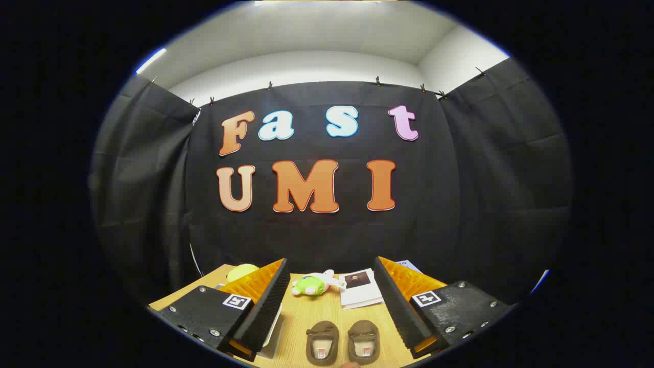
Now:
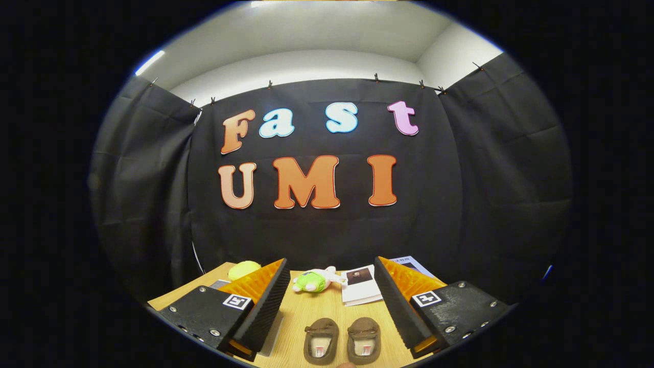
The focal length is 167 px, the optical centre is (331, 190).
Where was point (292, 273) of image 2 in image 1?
[291, 275]
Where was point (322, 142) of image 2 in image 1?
[322, 146]
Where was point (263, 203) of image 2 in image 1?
[262, 206]
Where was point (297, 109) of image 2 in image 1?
[297, 112]
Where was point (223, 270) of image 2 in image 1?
[222, 272]
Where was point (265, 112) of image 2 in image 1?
[265, 114]
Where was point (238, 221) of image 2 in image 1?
[236, 224]
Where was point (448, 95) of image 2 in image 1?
[449, 100]
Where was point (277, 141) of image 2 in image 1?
[277, 144]
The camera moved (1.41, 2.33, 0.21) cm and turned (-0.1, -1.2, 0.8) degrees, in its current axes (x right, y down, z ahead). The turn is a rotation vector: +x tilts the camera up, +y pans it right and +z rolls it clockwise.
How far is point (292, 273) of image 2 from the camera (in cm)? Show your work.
Match in image 1: (291, 275)
Lens distortion: too large to triangulate
Depth ≈ 72.9 cm
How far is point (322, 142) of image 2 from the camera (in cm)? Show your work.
Match in image 1: (322, 146)
Lens distortion: too large to triangulate
Depth ≈ 86.9 cm
